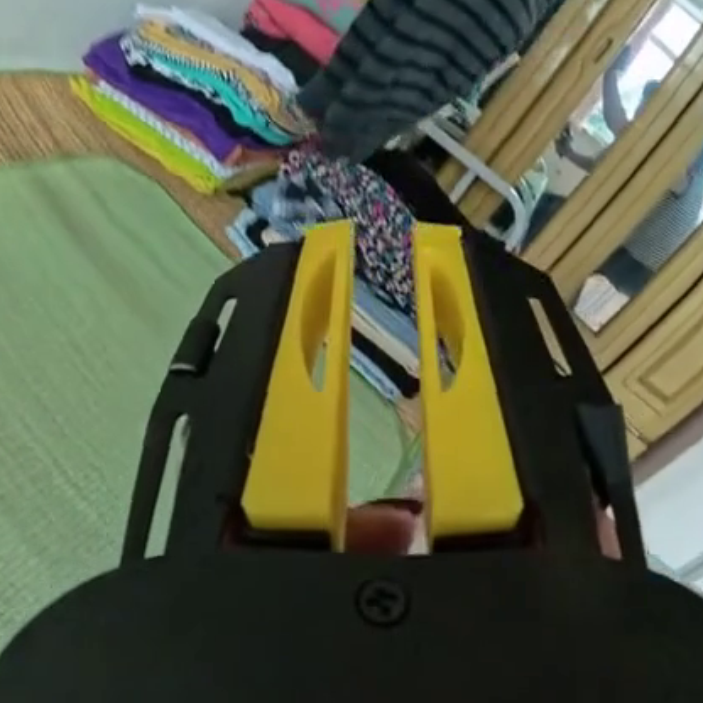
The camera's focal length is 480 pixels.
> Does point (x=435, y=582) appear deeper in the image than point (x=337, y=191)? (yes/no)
no
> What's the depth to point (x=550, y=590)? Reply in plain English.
Looking through the camera, point (x=550, y=590) is about 2.1 inches away.
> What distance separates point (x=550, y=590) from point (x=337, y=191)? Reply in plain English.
Going straight from point (x=550, y=590) to point (x=337, y=191) covers 29.3 inches.
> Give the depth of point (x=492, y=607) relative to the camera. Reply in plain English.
Relative to the camera, point (x=492, y=607) sits at a depth of 2.1 inches.
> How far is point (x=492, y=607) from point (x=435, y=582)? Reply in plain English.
distance from point (x=492, y=607) to point (x=435, y=582) is roughly 0.3 inches
